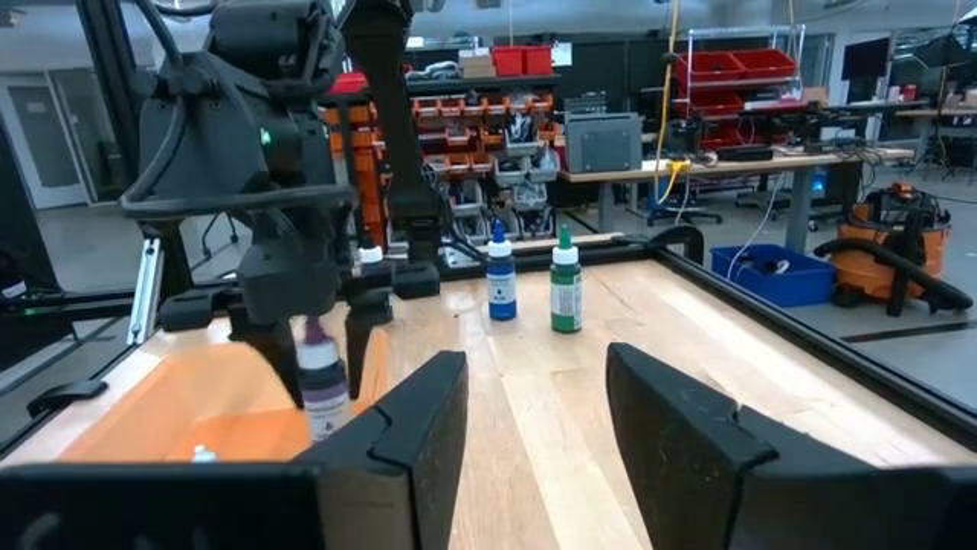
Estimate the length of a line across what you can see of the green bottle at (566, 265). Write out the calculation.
Real size ≈ 11.8 cm
Edge pixels: (566, 225), (566, 332)
Apparent size = 332 - 225 = 107 px
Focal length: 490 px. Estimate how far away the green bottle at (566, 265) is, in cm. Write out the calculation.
Distance from the camera = focal length · real size / apparent size = 490 · 11.8 / 107 = 54.0 cm
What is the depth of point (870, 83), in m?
3.503
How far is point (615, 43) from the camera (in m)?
3.552
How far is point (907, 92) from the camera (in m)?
3.799
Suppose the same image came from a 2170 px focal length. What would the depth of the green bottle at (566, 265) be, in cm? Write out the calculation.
Distance from the camera = focal length · real size / apparent size = 2170 · 11.8 / 107 = 239.3 cm
